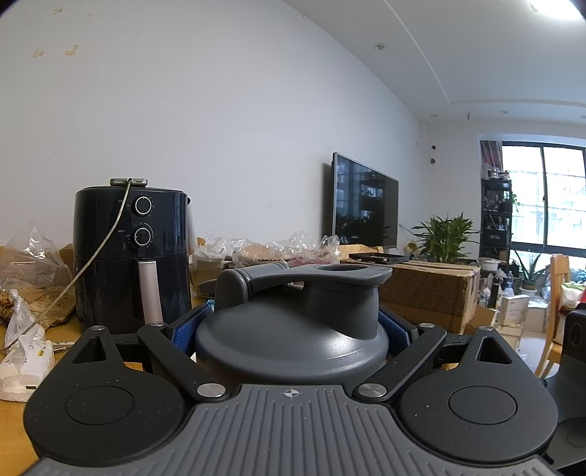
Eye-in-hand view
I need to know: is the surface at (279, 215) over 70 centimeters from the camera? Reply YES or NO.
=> YES
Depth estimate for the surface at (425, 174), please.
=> 298.9 centimeters
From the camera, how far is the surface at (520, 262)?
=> 238.8 centimeters
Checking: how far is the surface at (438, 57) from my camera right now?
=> 160.2 centimeters
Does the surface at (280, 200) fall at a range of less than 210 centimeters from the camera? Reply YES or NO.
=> YES
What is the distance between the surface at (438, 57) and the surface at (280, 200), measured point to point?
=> 186.4 centimeters
